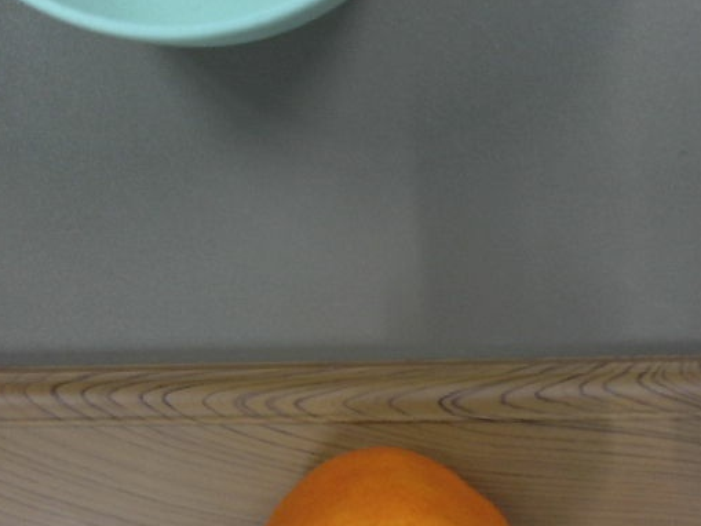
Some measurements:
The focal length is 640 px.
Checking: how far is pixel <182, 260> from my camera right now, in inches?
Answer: 7.8 inches
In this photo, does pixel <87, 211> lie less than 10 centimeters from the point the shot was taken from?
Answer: no
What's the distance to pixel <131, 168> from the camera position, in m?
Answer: 0.198 meters
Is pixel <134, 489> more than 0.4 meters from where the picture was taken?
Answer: no
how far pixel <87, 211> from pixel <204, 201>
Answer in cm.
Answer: 3.7 centimeters
